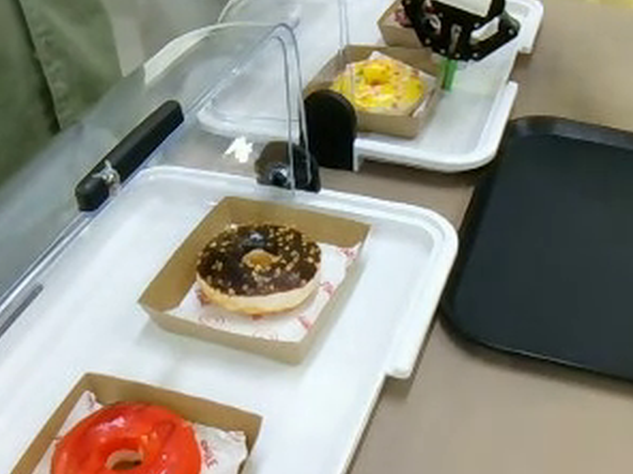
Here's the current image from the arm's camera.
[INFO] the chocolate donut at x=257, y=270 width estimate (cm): 9
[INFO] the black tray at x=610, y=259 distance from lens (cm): 61
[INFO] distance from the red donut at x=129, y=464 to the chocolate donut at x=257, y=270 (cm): 19
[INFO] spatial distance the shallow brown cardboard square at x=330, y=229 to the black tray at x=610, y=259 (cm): 23
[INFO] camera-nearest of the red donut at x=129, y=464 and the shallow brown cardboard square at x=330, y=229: red donut
